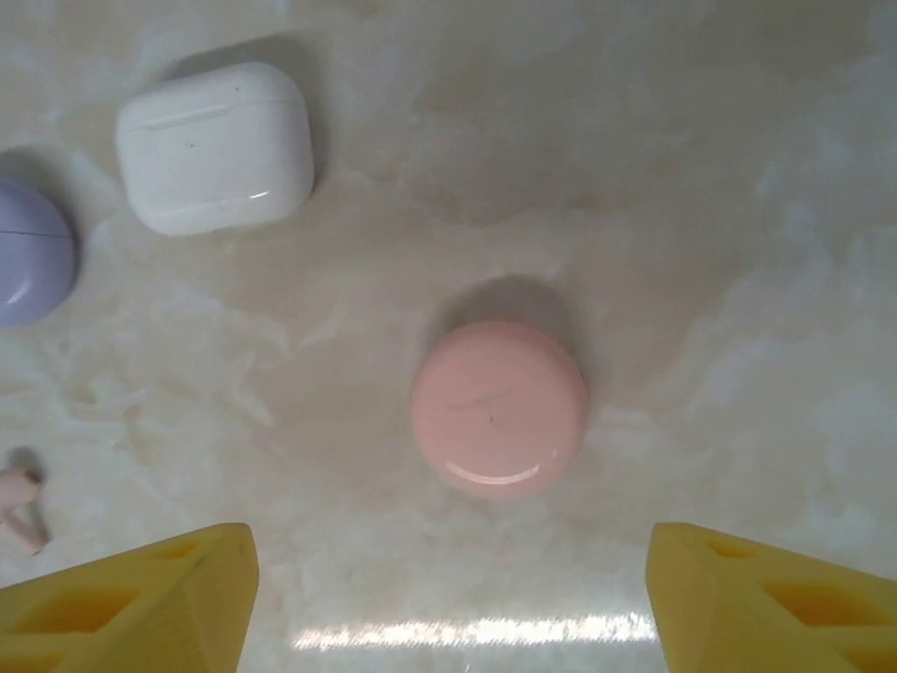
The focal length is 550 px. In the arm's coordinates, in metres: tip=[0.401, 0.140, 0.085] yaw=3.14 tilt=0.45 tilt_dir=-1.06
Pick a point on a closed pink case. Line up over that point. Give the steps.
Closed pink case: pixel (499, 408)
Where the gripper would land: (497, 462)
Gap right in the image ≈ 0.001 m
Gap up in the image ≈ 0.015 m
Image right, in the arm's axes = (cos(yaw), sin(yaw)) = (cos(3.14), sin(3.14)) = (-1.000, 0.002)
Image up, in the arm's axes = (-sin(yaw), cos(yaw)) = (-0.002, -1.000)
Move = gap right × image right + gap up × image up = 0.001 × (-1.000, 0.002) + 0.015 × (-0.002, -1.000) = (-0.001, -0.015) m
New position = tip + move = (0.401, 0.140) + (-0.001, -0.015) = (0.400, 0.125) m
Length of the move = √((-0.001)² + (-0.015)²) = 0.015 m
Already lined up (within 0.02 m)? 0.015 < 0.02, so yes
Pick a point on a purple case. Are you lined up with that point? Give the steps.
Purple case: pixel (31, 255)
Where the gripper would land: (497, 462)
Gap right in the image ≈ -0.147 m
Gap up in the image ≈ 0.058 m
Image right, in the arm's axes = (cos(yaw), sin(yaw)) = (cos(3.14), sin(3.14)) = (-1.000, 0.002)
Image up, in the arm's axes = (-sin(yaw), cos(yaw)) = (-0.002, -1.000)
Move = gap right × image right + gap up × image up = -0.147 × (-1.000, 0.002) + 0.058 × (-0.002, -1.000) = (0.147, -0.058) m
New position = tip + move = (0.401, 0.140) + (0.147, -0.058) = (0.548, 0.082) m
Length of the move = √(0.147² + (-0.058)²) = 0.158 m
Lined up (within 0.02 m)? 0.158 ≥ 0.02, so no
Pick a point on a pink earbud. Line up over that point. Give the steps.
Pink earbud: pixel (13, 492)
Where the gripper would land: (497, 462)
Gap right in the image ≈ -0.176 m
Gap up in the image ≈ -0.024 m
Image right, in the arm's axes = (cos(yaw), sin(yaw)) = (cos(3.14), sin(3.14)) = (-1.000, 0.002)
Image up, in the arm's axes = (-sin(yaw), cos(yaw)) = (-0.002, -1.000)
Move = gap right × image right + gap up × image up = -0.176 × (-1.000, 0.002) + (-0.024) × (-0.002, -1.000) = (0.176, 0.024) m
New position = tip + move = (0.401, 0.140) + (0.176, 0.024) = (0.577, 0.164) m
Length of the move = √(0.176² + 0.024²) = 0.178 m
Already lined up (within 0.02 m)? 0.178 ≥ 0.02, so no
